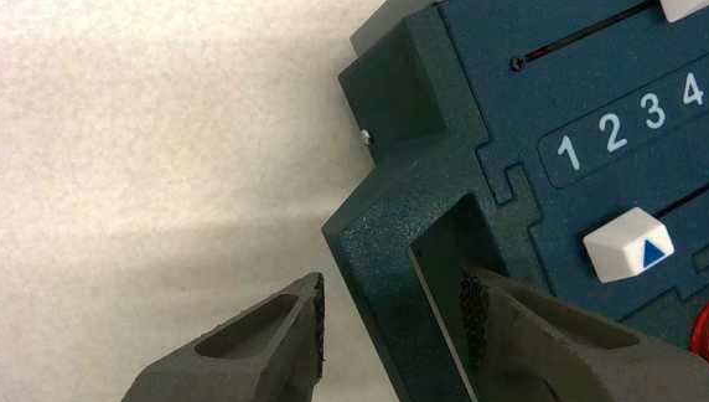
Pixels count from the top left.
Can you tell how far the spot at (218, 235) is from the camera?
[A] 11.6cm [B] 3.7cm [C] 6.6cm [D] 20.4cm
D
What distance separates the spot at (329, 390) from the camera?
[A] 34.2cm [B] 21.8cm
B
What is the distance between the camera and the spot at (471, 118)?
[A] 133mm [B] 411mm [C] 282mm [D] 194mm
A
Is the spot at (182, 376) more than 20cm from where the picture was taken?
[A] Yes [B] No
B
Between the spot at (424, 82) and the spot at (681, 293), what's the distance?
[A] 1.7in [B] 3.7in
B
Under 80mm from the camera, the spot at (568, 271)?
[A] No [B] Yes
A
